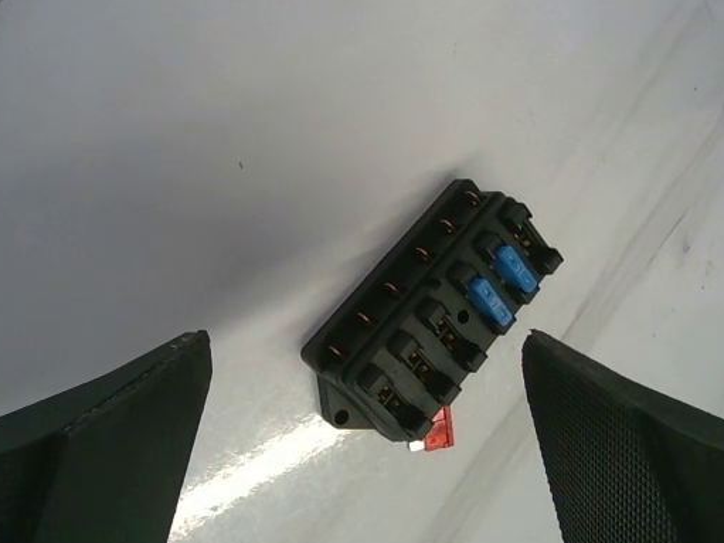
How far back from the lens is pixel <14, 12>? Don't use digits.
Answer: fifteen centimetres
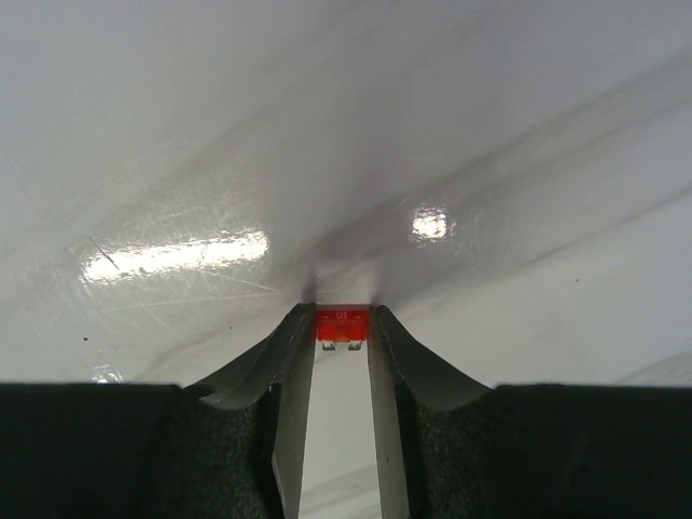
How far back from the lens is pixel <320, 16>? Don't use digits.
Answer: ten centimetres
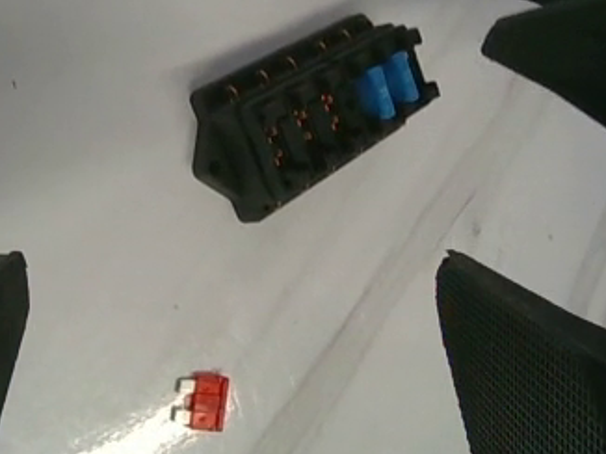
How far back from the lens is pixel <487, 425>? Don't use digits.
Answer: thirteen centimetres
